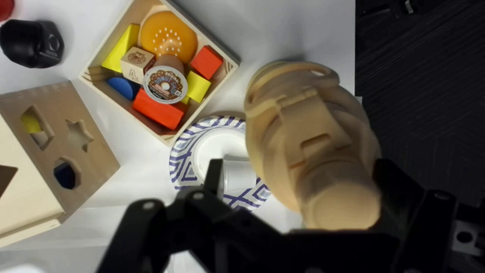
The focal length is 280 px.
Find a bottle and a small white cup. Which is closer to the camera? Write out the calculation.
Bottle: pixel (31, 39), depth ≈ 32.7 cm
Small white cup: pixel (240, 174), depth ≈ 38.4 cm
Depths: 32.7 < 38.4
Closer to the camera: bottle
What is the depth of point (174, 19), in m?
0.339
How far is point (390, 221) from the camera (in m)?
1.357
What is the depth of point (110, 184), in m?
0.433
